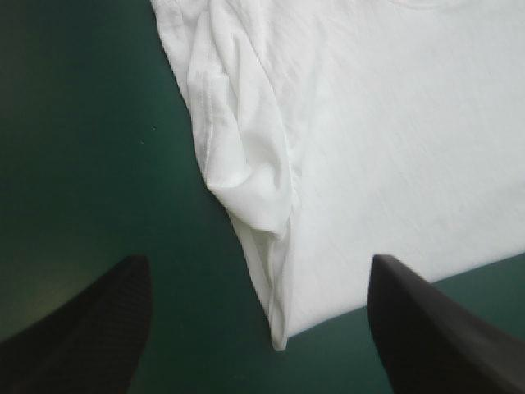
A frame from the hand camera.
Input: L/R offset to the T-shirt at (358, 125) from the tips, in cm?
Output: About 7.6 centimeters right.
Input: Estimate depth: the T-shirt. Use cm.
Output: Looks like 31.2 centimeters.
